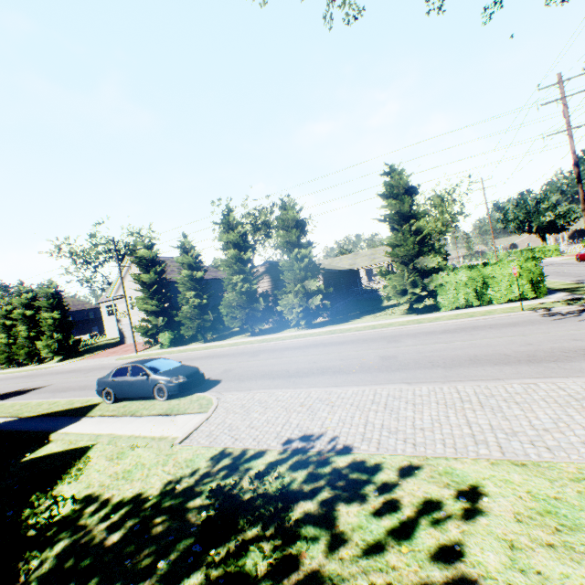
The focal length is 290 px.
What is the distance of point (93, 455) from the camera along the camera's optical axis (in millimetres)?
8172

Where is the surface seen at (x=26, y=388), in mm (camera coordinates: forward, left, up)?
(21938, 19984, -7233)

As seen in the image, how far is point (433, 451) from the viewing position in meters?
5.48

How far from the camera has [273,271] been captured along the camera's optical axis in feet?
96.2

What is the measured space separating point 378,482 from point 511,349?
26.0 ft

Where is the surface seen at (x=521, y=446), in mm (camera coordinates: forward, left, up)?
(5121, -4009, -2697)

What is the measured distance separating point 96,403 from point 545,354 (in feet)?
57.5

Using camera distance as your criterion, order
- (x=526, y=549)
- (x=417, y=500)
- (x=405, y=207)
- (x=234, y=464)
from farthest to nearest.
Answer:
(x=405, y=207)
(x=234, y=464)
(x=417, y=500)
(x=526, y=549)

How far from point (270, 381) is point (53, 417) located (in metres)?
9.49

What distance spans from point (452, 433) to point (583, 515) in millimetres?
2233

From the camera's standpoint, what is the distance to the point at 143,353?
95.3ft

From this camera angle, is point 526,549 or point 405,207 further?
point 405,207

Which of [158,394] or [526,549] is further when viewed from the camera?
[158,394]

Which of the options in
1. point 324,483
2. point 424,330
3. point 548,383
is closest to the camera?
point 324,483

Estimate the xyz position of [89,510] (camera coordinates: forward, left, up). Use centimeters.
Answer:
(575, 400, -429)

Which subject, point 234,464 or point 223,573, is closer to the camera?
point 223,573

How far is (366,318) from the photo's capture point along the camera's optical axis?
23594 mm

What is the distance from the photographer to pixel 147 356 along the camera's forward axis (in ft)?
84.2

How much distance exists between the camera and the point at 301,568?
12.2 ft

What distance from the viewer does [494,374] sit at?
8281 mm

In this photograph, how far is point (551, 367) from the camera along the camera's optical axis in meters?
7.97

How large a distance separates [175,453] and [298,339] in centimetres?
1284

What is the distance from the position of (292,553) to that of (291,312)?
2040 centimetres
